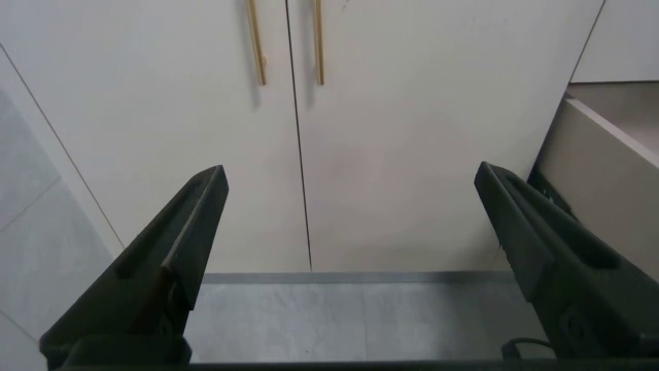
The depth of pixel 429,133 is 21.4 inches.
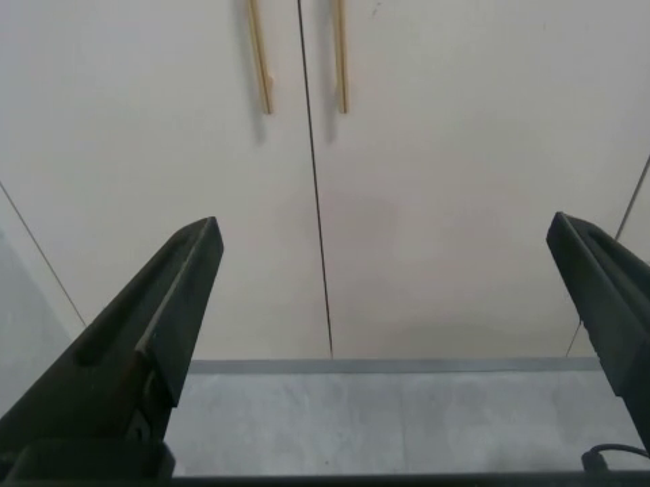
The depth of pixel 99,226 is 23.9 inches.
